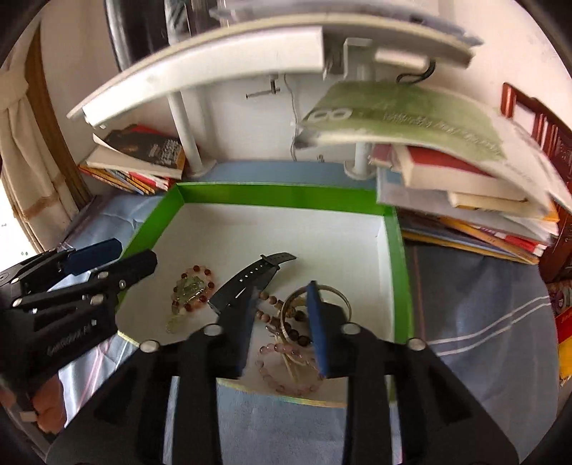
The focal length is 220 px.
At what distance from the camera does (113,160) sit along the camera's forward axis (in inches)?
12.59

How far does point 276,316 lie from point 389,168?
0.193 m

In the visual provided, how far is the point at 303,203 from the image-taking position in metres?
0.253

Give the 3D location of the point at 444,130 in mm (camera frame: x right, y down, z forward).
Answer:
(135, -85, 132)

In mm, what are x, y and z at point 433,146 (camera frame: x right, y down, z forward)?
(108, -61, 121)

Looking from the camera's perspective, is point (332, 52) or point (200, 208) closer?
point (332, 52)

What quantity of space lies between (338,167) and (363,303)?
293 mm

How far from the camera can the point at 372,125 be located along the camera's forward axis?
0.502 ft

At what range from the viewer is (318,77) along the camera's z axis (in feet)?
1.047

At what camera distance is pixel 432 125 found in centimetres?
13.9

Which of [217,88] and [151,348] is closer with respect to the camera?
[151,348]

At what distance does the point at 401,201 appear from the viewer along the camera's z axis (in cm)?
20.1

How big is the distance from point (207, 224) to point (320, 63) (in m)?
0.250

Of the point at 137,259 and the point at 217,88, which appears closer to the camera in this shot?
the point at 137,259

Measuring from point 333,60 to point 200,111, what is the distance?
16.37 inches

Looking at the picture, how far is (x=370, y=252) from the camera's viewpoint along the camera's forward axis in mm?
246

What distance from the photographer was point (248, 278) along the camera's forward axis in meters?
0.207

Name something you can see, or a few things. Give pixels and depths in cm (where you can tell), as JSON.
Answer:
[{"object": "green charm", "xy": [191, 288], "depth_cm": 23.7}, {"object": "black watch strap", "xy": [250, 280]}, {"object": "green box", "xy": [279, 195], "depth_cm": 25.2}, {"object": "silver bangle", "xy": [282, 318]}]
